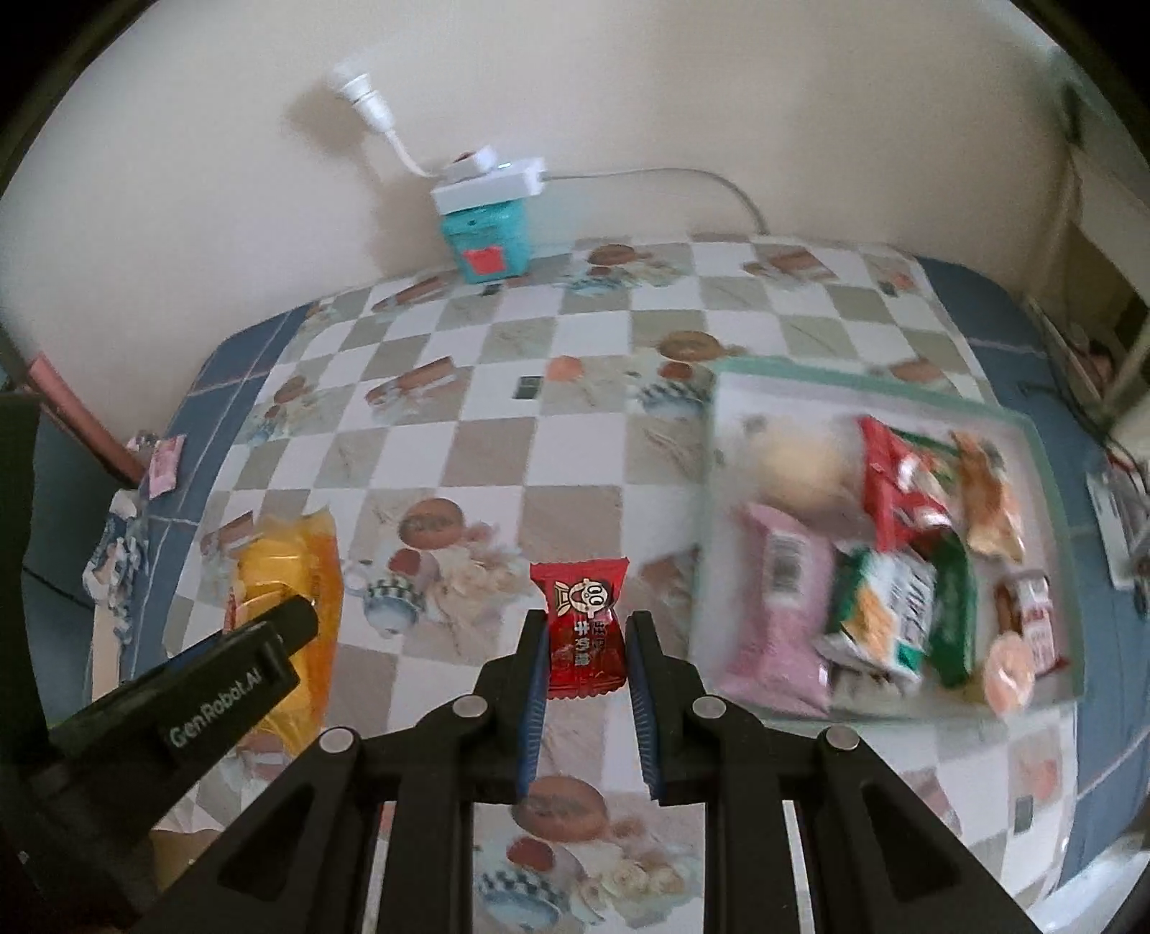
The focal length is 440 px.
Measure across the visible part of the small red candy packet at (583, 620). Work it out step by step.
Physical size ≈ 3.8 cm
Edges: (579, 563), (589, 696)
Size in pixels = sqrt((589 - 579)^2 + (696 - 563)^2) = 133 px
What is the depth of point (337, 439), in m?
0.356
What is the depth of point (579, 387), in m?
0.331
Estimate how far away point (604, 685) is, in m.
0.113
